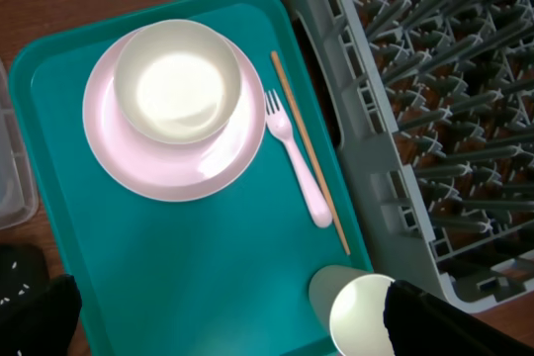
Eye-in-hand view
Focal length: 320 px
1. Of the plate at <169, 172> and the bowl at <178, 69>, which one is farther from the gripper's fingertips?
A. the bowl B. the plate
A. the bowl
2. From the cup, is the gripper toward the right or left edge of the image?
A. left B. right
A. left
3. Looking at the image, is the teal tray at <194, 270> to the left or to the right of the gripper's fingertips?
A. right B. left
B. left
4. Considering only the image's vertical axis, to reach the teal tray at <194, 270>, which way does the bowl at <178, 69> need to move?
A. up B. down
B. down
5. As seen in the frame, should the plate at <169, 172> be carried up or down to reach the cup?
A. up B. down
B. down
